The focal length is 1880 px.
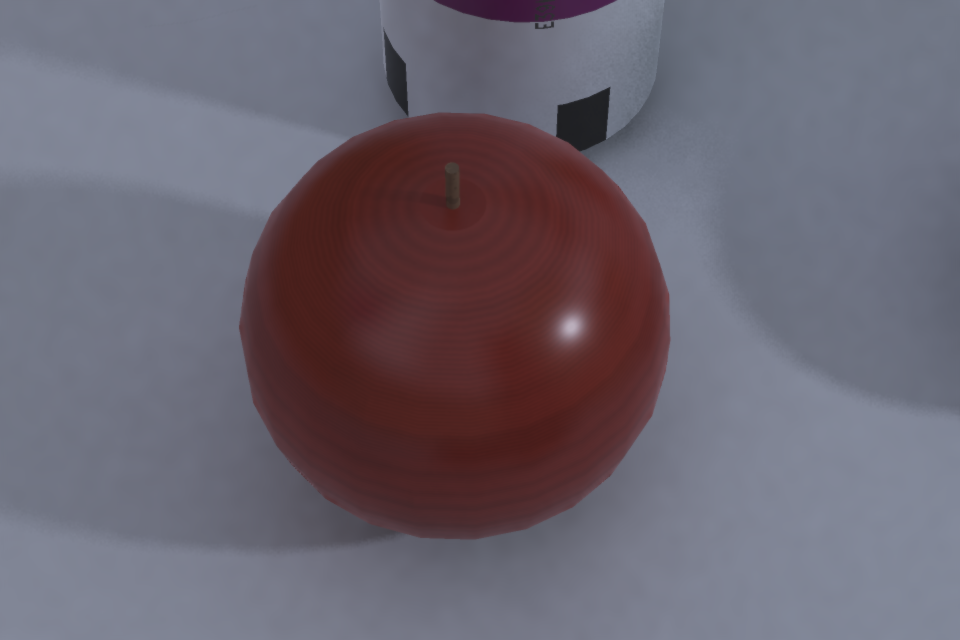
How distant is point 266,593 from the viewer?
1.249 feet

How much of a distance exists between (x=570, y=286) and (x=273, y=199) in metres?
0.122

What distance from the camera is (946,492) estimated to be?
0.394m

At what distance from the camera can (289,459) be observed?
0.362 metres

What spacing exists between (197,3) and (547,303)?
0.591ft

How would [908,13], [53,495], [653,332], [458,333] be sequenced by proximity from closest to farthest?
[458,333] → [653,332] → [53,495] → [908,13]

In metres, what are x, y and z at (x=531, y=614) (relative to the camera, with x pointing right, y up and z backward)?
(0.010, -0.059, -0.378)

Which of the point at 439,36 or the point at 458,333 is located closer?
the point at 458,333

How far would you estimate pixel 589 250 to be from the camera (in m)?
0.341

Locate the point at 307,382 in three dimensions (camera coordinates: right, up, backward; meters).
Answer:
(-0.031, -0.011, -0.340)

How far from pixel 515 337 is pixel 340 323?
0.031 meters

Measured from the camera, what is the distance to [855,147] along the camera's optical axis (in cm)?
44.7

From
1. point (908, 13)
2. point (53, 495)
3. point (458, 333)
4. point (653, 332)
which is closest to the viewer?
point (458, 333)

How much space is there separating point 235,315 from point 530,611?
0.097m

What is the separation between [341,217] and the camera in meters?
0.342

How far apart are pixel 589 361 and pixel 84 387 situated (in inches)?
5.02

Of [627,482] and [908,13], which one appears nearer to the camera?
[627,482]

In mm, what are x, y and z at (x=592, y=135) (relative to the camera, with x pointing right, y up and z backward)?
(26, 43, -436)

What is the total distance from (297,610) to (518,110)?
0.403ft

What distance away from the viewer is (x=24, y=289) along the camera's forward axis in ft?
1.391

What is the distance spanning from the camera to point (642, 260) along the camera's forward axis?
352 mm

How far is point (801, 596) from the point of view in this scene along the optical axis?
380mm
